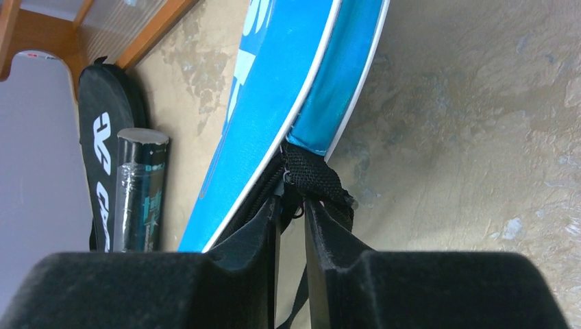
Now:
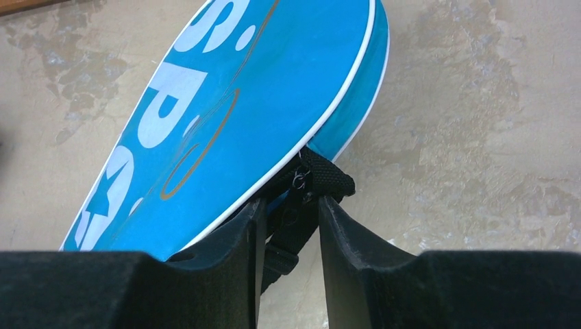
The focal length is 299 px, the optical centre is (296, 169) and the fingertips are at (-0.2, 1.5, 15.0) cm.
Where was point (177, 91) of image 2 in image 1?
[242, 77]
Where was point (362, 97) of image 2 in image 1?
[348, 64]
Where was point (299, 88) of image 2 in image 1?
[289, 61]
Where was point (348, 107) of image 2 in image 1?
[329, 82]
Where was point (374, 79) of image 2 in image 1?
[365, 36]
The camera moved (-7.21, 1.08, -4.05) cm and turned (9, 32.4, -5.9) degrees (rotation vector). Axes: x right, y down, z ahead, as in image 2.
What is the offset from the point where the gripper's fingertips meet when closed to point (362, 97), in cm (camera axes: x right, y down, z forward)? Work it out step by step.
Same point in image 1: (348, 64)
Lens distortion: small
Corrected for the turn = (348, 64) rotated by (-9, -32.4, 5.9) degrees = (182, 108)
Shift in x = 182 - 362 = -180 px
Pixels from centre = 182 - 296 = -114 px
Depth = (focal length * move right - pixels from centre * move ahead) / shift = (299 * (-7.21) - (-114) * (-4.05)) / (-180) = (-2155.79 - 461.7) / (-180) = -2617.49 / (-180) = 14.5 cm
Right of the camera = (x - centre x) * depth / focal length = (362 - 296) * 14.5 / 299 = 3.2 cm
Down from the camera = (y - centre y) * depth / focal length = (97 - 169) * 14.5 / 299 = -3.5 cm
From the fingertips = (right, down, depth) - fingertips = (3.2, -3.5, 14.5) - (-0.2, 1.5, 15.0) = (3.4, -5.0, -0.5) cm
Between the fingers? no
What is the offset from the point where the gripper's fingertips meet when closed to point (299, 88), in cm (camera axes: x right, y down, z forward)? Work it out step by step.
Same point in image 1: (289, 61)
Lens distortion: small
Corrected for the turn = (289, 61) rotated by (-9, -32.4, 5.9) degrees = (113, 88)
Shift in x = 113 - 299 = -186 px
Pixels from centre = 113 - 296 = -183 px
Depth = (focal length * move right - pixels from centre * move ahead) / shift = (299 * (-7.21) - (-183) * (-4.05)) / (-186) = (-2155.79 - 741.15) / (-186) = -2896.94 / (-186) = 15.6 cm
Right of the camera = (x - centre x) * depth / focal length = (299 - 296) * 15.6 / 299 = 0.2 cm
Down from the camera = (y - centre y) * depth / focal length = (88 - 169) * 15.6 / 299 = -4.2 cm
From the fingertips = (right, down, depth) - fingertips = (0.2, -4.2, 15.6) - (-0.2, 1.5, 15.0) = (0.4, -5.7, 0.6) cm
Between the fingers? no
